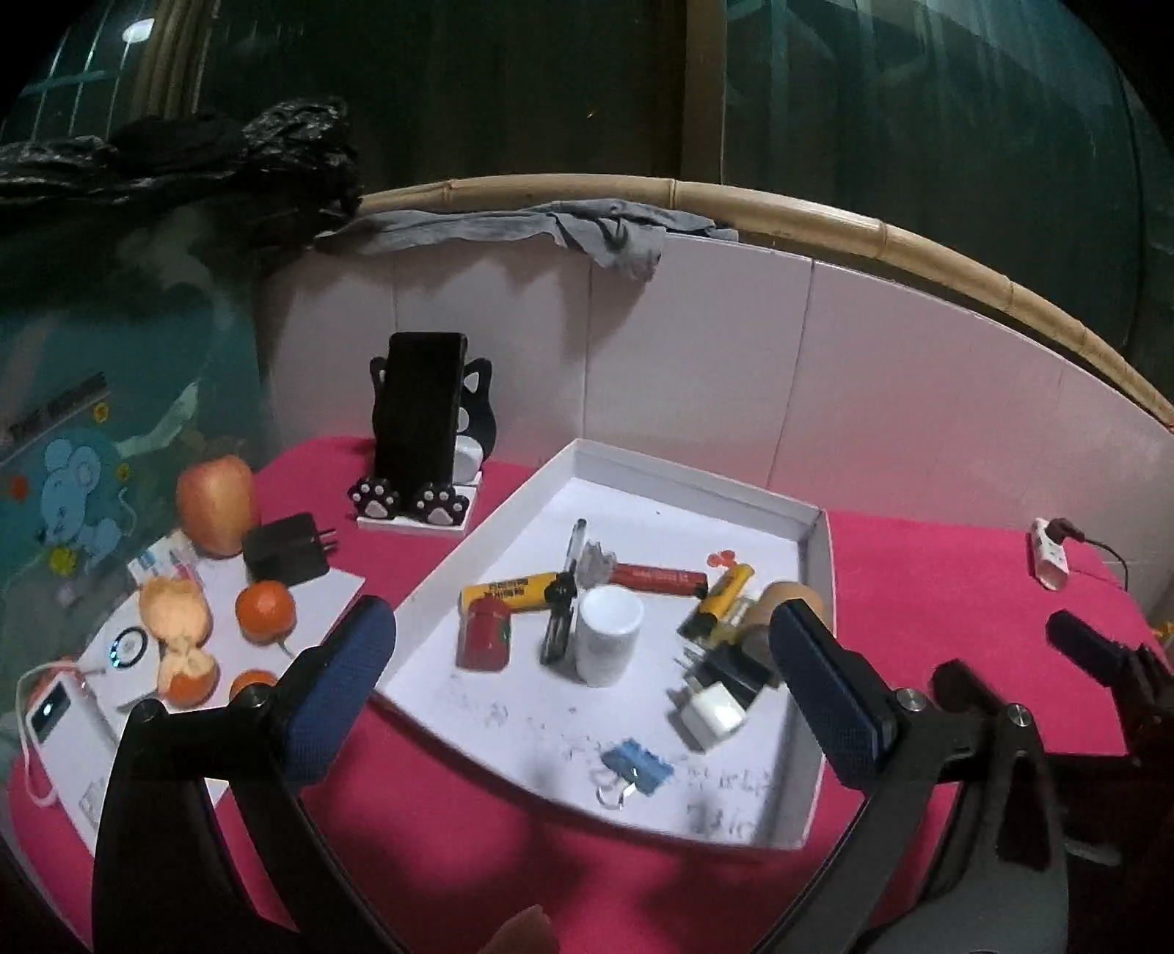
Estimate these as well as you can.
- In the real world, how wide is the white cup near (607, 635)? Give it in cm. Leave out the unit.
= 3.3
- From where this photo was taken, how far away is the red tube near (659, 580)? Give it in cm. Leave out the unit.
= 32.3
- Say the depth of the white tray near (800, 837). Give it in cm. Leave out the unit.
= 14.0
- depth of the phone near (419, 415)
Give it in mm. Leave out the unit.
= 368
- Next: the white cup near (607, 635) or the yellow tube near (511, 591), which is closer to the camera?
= white cup
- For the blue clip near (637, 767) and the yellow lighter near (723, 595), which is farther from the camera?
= yellow lighter
